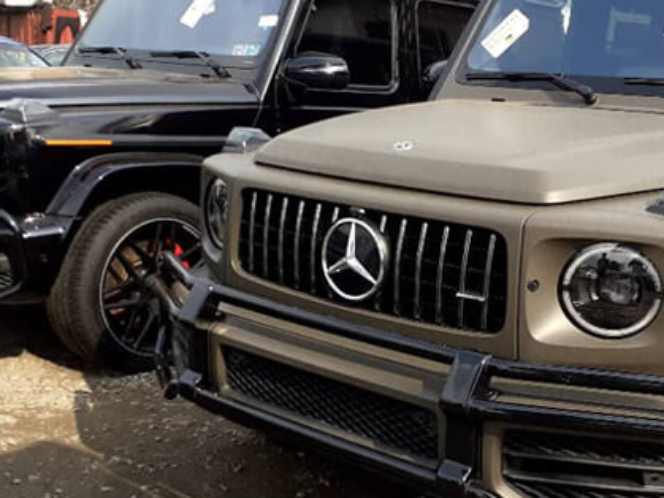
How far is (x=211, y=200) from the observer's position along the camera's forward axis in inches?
127

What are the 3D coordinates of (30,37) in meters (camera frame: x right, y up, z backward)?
(-6.17, 4.35, -20.59)

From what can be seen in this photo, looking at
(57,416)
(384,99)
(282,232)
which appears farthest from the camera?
(384,99)

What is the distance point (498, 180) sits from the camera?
2456 millimetres

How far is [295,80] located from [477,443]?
9.74ft

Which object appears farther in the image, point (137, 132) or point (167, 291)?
point (137, 132)

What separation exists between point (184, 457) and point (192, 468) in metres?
0.11

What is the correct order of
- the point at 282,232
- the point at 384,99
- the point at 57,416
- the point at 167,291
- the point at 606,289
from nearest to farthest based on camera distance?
the point at 606,289, the point at 282,232, the point at 167,291, the point at 57,416, the point at 384,99

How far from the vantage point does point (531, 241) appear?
2.32m

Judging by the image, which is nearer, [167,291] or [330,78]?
[167,291]

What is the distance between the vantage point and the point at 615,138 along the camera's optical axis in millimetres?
2786

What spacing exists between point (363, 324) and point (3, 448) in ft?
6.26

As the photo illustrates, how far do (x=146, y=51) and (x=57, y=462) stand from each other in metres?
2.56

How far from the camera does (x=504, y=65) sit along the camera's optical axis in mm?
3809

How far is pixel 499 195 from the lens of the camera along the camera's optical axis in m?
2.43

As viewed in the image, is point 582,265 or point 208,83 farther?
point 208,83

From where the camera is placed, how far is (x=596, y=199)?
241 centimetres

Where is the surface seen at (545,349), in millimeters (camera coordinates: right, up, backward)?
(516, -243, -2321)

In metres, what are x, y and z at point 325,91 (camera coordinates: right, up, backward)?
(-0.03, 0.83, -5.14)

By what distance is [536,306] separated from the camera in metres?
2.33

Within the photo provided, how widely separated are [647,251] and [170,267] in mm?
1747

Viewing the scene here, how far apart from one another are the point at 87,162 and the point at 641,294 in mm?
2826

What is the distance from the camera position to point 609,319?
7.56 feet
